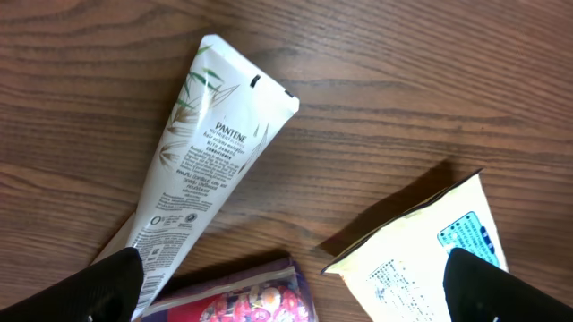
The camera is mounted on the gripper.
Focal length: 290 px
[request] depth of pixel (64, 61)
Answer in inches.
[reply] Estimated at 7.0 inches.
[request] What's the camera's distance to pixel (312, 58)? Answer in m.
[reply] Maybe 0.194 metres.
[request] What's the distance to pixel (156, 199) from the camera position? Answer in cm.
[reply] Roughly 16.2 centimetres.
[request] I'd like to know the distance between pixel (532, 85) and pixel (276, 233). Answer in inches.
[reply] My estimate is 9.0 inches.
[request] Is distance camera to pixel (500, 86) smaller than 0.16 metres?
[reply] No
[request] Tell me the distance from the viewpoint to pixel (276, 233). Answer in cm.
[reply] I'd say 23.2 centimetres.
